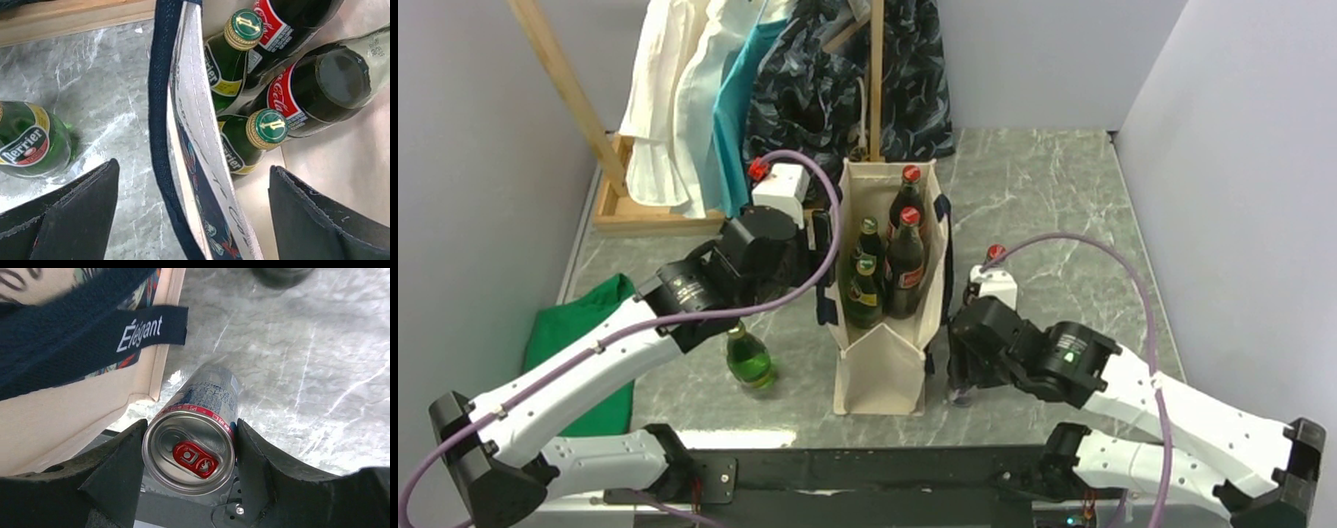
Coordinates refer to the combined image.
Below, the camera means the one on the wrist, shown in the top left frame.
To line up with the Perrier bottle located at (x=14, y=138), the gripper must shift left.
Looking down the gripper's axis, the fingertips are behind the Perrier bottle located at (x=14, y=138) by 0.067 m.
